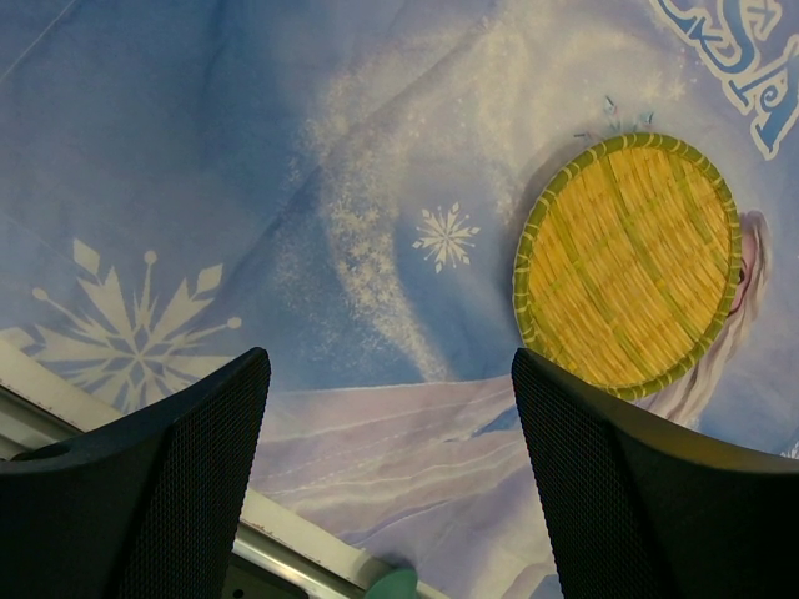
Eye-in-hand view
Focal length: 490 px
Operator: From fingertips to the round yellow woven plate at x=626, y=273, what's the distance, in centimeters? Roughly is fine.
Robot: The fingertips are 24cm from the round yellow woven plate at x=626, y=273.
